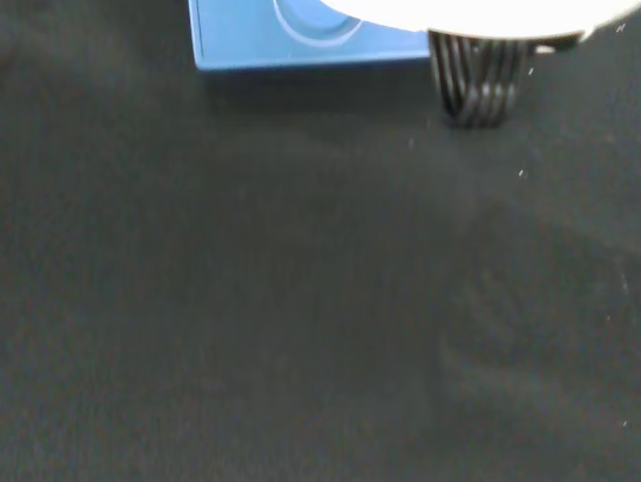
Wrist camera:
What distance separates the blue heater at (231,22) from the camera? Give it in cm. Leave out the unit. 32.4
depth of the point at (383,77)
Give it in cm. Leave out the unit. 34.4
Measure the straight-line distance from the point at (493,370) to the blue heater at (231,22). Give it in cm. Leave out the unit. 19.5
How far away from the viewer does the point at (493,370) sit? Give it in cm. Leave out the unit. 32.2
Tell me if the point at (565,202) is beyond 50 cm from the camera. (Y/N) N.
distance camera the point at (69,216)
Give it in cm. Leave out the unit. 33.3
